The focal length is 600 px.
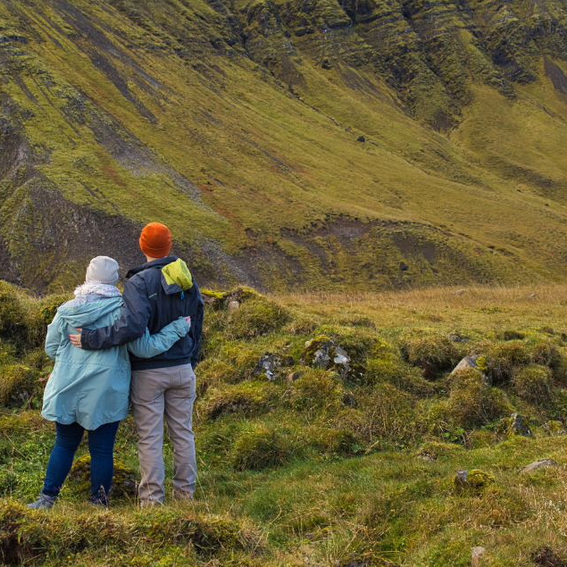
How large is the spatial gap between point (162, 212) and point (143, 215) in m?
2.20

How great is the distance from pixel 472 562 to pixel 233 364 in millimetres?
6353

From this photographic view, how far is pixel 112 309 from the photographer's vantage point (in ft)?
22.7

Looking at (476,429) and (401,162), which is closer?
(476,429)

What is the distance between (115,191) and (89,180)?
2.17 metres

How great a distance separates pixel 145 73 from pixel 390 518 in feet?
221

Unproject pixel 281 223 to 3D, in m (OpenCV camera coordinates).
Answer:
(-0.15, -5.33, 52.28)

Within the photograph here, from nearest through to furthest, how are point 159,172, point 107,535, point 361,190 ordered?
point 107,535 → point 159,172 → point 361,190

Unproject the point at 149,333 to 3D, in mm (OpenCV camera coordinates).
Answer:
(-1559, 559, 7153)

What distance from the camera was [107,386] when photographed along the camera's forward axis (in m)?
6.92

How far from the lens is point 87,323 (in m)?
6.82

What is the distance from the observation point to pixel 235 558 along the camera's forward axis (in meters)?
5.85

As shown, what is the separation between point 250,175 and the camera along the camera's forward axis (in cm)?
5850

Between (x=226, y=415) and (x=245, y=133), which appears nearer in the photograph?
(x=226, y=415)

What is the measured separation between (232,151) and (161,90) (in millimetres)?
12170

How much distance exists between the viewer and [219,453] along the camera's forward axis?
9.66 meters

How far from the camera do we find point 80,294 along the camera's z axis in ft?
22.8

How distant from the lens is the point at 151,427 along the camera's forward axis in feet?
24.3

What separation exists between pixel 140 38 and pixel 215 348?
71.4m

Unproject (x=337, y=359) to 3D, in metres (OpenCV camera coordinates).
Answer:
(1.05, 1.44, 11.96)

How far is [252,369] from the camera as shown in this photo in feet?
39.4

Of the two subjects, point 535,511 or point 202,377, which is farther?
point 202,377

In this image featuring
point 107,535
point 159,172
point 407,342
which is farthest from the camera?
point 159,172
